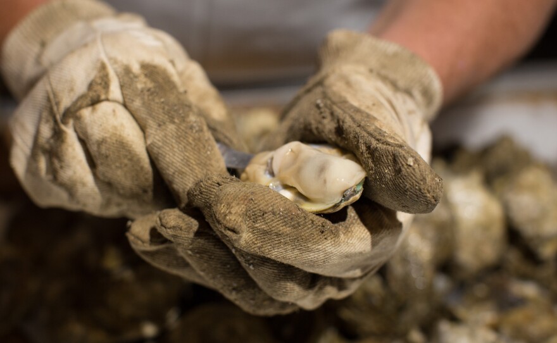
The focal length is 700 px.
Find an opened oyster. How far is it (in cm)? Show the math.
Location: (309, 176)
Edge pixels: (248, 164), (362, 185)
Apparent size = √((362 − 248)² + (185 − 164)²) = 116 px
Physical size ≈ 6.7 cm
Distance = focal length × physical size ÷ apparent size = 700 × 6.7 ÷ 116 = 40.4 cm
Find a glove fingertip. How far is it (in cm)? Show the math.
Location: (406, 184)
Edge pixels: (369, 178), (442, 190)
Apparent size = √((442 − 369)² + (190 − 178)²) = 74 px
Physical size ≈ 4.0 cm
Distance = focal length × physical size ÷ apparent size = 700 × 4.0 ÷ 74 = 37.8 cm
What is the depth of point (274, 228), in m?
0.378
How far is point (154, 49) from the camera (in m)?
0.470
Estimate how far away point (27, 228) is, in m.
0.721
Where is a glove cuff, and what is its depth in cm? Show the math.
Location: (386, 65)
Edge pixels: (328, 36), (442, 94)
Apparent size = √((442 − 328)² + (94 − 36)²) = 128 px
Physical size ≈ 9.7 cm
Distance = focal length × physical size ÷ apparent size = 700 × 9.7 ÷ 128 = 53.0 cm
